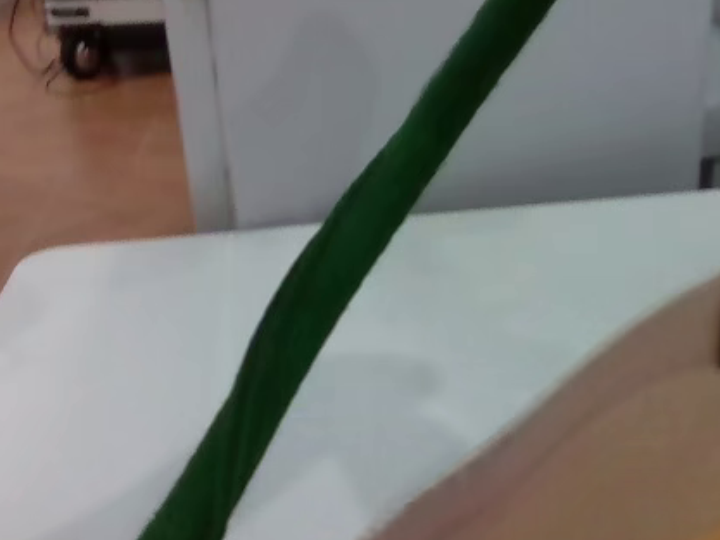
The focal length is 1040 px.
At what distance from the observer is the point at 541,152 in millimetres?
770

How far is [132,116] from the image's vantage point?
9.294 ft

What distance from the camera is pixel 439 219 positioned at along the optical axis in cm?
73.2

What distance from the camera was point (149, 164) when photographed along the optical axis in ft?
8.30

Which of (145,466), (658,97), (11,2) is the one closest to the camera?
(145,466)

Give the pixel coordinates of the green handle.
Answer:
(368,247)

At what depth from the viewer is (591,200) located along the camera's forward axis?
79.4 centimetres

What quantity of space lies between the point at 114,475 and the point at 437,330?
0.19 m

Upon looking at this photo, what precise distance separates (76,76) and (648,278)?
2679 mm

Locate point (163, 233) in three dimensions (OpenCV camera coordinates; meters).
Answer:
(-0.408, -0.075, 2.199)

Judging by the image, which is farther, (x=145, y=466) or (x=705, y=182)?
(x=705, y=182)

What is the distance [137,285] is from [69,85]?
262.2 cm

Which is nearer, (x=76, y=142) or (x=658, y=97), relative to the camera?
(x=658, y=97)

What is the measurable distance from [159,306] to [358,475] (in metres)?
0.21

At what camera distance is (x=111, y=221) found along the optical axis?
2.27 meters

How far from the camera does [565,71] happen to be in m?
0.74

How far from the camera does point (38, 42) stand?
352.6cm

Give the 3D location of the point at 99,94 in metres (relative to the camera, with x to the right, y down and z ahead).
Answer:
(-0.735, -0.499, 3.015)
